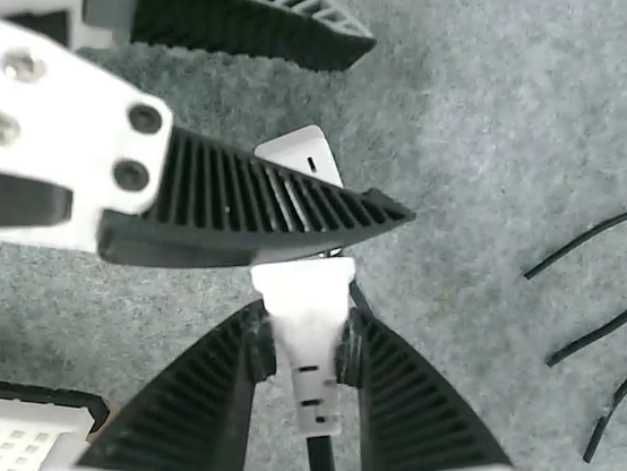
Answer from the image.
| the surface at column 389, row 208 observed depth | 11.9 centimetres |
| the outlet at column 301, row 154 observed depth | 20.4 centimetres |
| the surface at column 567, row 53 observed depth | 22.1 centimetres |
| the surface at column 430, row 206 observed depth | 23.9 centimetres |
